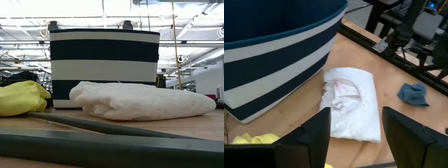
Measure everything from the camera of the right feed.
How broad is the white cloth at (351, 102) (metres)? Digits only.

0.184

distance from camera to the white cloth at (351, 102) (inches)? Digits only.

17.8

